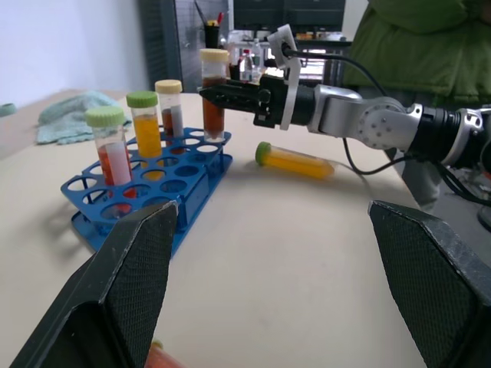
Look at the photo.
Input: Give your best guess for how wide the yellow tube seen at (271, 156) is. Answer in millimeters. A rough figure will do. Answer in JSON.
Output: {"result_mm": 28}
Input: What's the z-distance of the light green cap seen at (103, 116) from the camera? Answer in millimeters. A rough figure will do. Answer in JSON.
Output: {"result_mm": 270}
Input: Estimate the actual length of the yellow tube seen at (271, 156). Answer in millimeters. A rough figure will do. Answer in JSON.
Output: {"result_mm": 110}
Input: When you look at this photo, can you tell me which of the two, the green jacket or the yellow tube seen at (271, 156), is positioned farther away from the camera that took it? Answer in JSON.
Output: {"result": "green jacket"}
